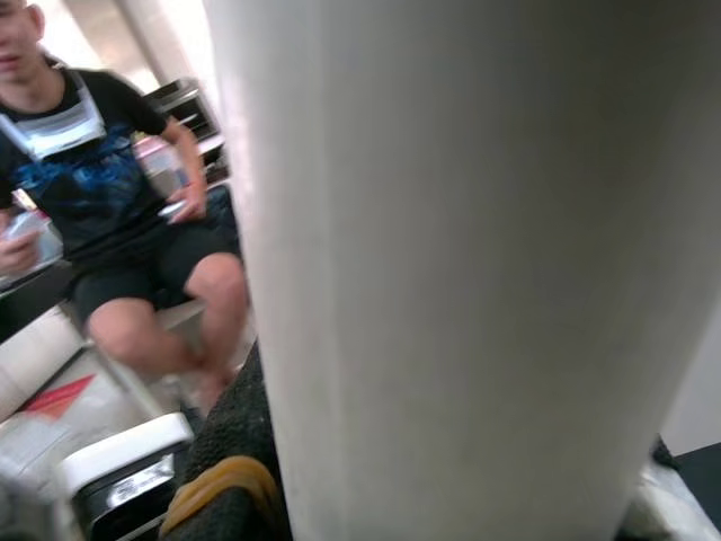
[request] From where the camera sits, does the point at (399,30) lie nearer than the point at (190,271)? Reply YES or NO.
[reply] YES.
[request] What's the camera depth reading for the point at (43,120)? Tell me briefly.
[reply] 102.9cm from the camera.
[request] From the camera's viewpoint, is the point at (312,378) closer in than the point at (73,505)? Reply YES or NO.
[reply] YES.
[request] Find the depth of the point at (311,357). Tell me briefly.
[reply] 5.5cm from the camera.
